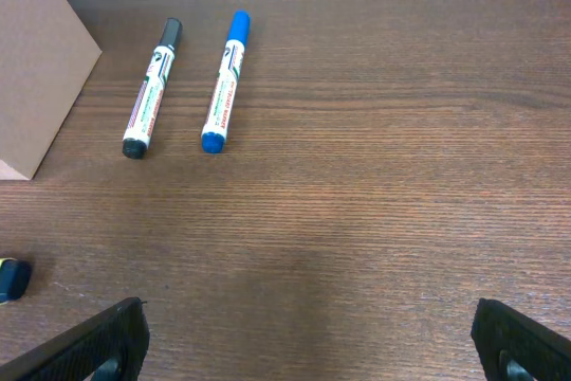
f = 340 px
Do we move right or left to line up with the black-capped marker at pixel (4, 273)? My answer: left.
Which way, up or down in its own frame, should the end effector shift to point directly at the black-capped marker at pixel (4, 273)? Move down.
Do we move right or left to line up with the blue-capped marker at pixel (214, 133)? My answer: left.
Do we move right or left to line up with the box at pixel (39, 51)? My answer: left.
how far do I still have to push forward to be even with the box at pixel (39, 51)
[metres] Around 0.180 m forward.
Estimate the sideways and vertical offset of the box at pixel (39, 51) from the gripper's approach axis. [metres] Move 0.190 m left and 0.060 m up.
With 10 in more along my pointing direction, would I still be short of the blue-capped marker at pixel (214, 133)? no
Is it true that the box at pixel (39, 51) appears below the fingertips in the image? No.
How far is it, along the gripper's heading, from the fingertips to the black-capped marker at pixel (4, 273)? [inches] Looks like 3.1 in.
